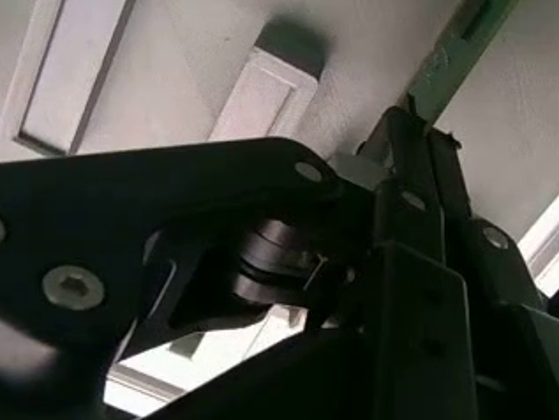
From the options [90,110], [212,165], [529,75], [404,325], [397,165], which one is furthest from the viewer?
[90,110]

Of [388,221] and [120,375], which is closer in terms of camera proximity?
[388,221]

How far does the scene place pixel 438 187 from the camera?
136 mm

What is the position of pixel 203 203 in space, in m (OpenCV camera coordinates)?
(-0.010, -0.001, 0.099)

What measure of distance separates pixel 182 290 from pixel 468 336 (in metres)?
0.04

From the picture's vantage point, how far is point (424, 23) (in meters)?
0.16

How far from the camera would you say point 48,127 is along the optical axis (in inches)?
7.19

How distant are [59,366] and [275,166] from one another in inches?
2.14

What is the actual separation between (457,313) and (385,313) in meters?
0.01

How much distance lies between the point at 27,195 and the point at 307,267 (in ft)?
0.15

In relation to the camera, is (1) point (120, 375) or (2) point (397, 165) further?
(1) point (120, 375)

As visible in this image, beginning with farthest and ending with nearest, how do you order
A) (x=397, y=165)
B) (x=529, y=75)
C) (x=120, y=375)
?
(x=120, y=375), (x=529, y=75), (x=397, y=165)

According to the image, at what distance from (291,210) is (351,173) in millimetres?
26

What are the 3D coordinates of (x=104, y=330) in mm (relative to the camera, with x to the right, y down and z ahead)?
(-18, 12, 74)

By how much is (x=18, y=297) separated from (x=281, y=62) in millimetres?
101

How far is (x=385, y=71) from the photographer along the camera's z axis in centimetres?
17.0

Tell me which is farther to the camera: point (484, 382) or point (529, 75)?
point (529, 75)

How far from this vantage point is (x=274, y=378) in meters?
0.08

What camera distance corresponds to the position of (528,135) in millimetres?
173

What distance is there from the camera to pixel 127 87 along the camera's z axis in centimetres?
18.2

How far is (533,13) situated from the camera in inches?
6.15

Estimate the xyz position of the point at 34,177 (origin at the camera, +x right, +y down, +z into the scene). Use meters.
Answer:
(-0.030, -0.004, 0.090)

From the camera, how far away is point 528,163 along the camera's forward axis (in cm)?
17.7
